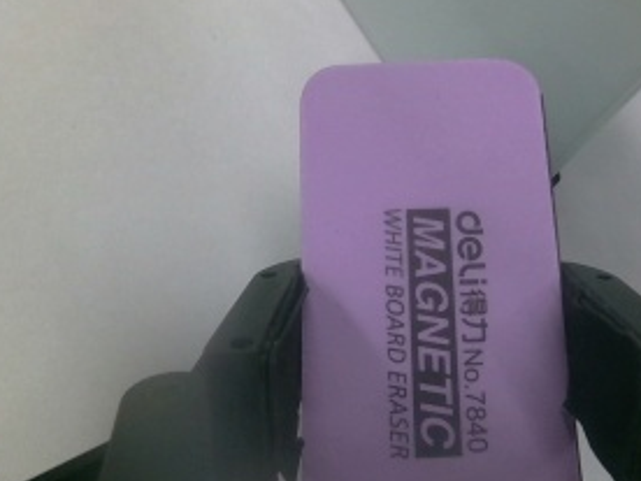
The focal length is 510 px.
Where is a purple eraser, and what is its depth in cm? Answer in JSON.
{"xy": [442, 468], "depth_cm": 7.8}
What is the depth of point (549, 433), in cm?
7.9
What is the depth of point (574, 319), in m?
0.081
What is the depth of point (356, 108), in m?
0.089
